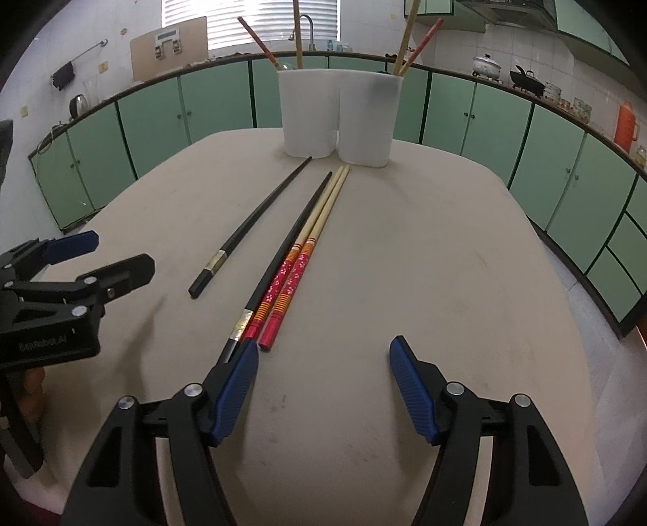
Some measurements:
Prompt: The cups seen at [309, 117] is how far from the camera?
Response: 0.257 meters

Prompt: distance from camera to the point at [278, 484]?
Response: 0.075 meters

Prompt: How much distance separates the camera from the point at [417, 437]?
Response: 0.089 meters

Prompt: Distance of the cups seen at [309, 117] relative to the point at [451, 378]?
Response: 0.297 meters

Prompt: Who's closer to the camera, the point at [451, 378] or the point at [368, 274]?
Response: The point at [451, 378]

